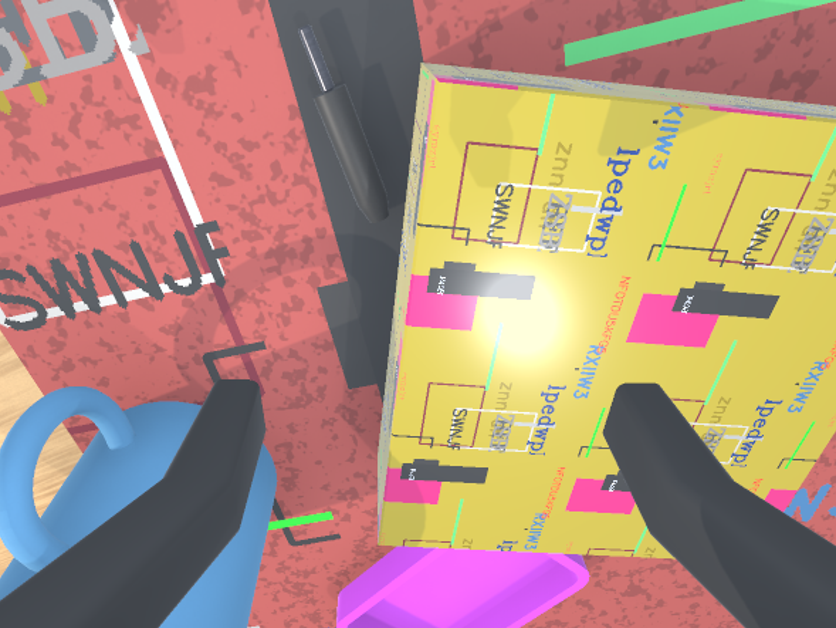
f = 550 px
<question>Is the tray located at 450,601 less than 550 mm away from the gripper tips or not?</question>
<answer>yes</answer>
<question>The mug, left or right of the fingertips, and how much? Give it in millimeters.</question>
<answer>103 mm left</answer>
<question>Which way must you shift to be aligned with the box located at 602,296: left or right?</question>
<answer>right</answer>
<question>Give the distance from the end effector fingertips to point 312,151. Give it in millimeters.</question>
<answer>around 114 mm</answer>
